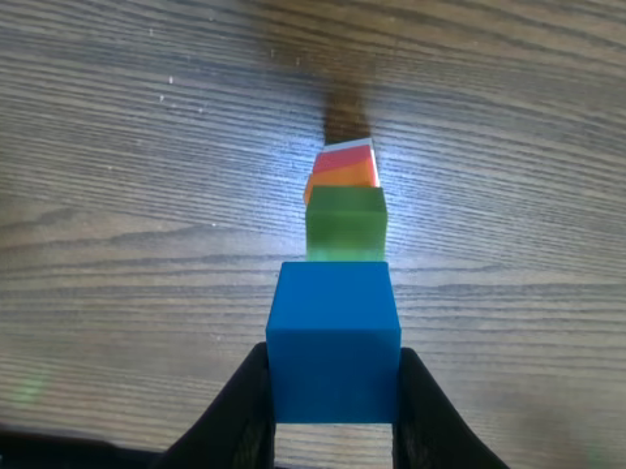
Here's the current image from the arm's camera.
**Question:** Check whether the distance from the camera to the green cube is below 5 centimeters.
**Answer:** No

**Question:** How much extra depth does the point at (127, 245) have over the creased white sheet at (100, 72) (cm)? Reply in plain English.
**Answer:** This photo doesn't show any creased white sheet.

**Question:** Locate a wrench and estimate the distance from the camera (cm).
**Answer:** I can't answer that: there isn't a wrench in the photo.

